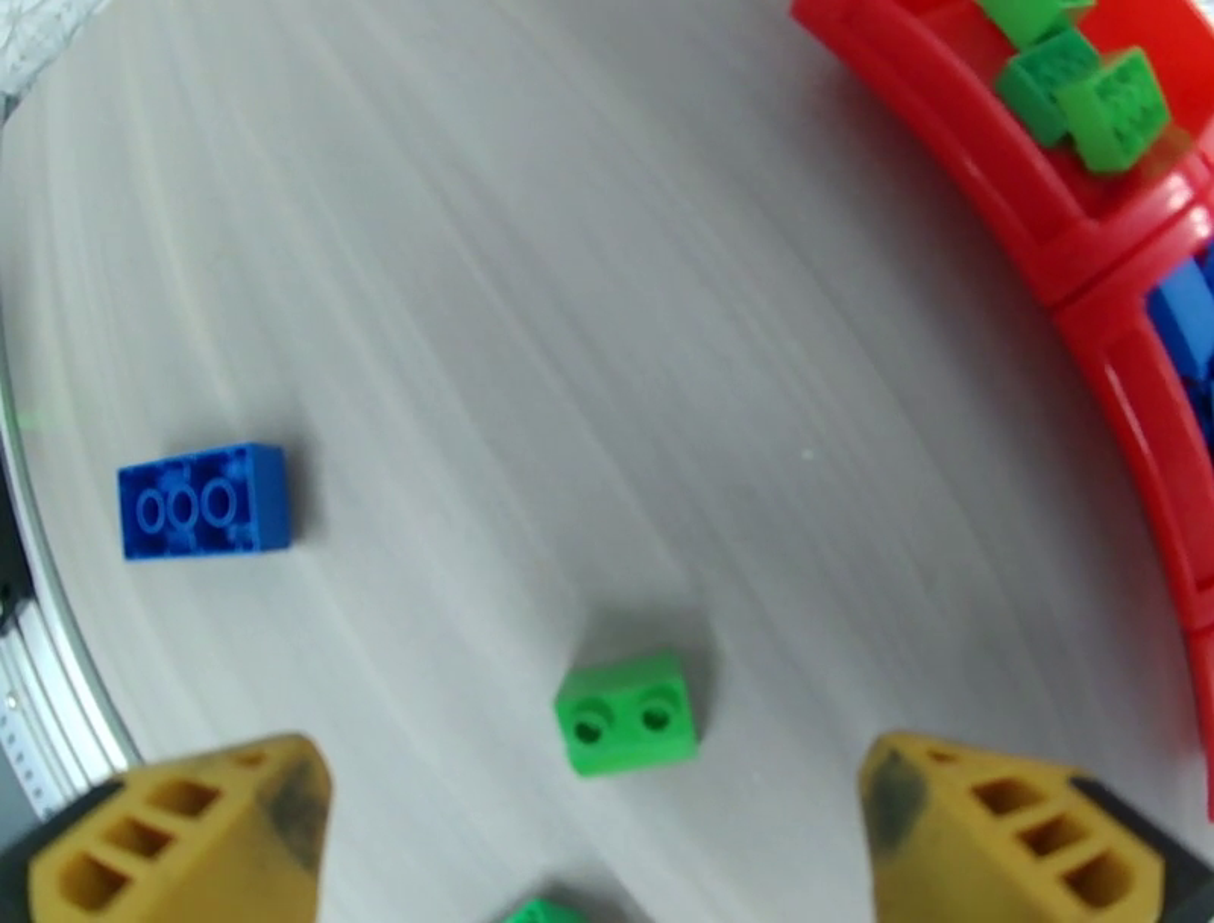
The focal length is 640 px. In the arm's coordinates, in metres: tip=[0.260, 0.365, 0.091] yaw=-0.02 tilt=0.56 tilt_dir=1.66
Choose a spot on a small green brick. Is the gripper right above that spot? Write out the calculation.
Small green brick: pixel (625, 714)
Going straight down, the gripper lands at: (628, 693)
Error right in the image ≈ -0.001 m
Error up in the image ≈ -0.005 m
Image right, in the arm's axes = (cos(yaw), sin(yaw)) = (cos(-0.02), sin(-0.02)) = (1.000, -0.020)
Image up, in the arm's axes = (-sin(yaw), cos(yaw)) = (0.020, 1.000)
Move = error right × image right + error up × image up = -0.001 × (1.000, -0.020) + (-0.005) × (0.020, 1.000) = (-0.001, -0.005) m
New position = tip + move = (0.260, 0.365) + (-0.001, -0.005) = (0.259, 0.360) m
Distance to move = √((-0.001)² + (-0.005)²) = 0.005 m
Lined up (within 0.02 m)? 0.005 < 0.02, so yes
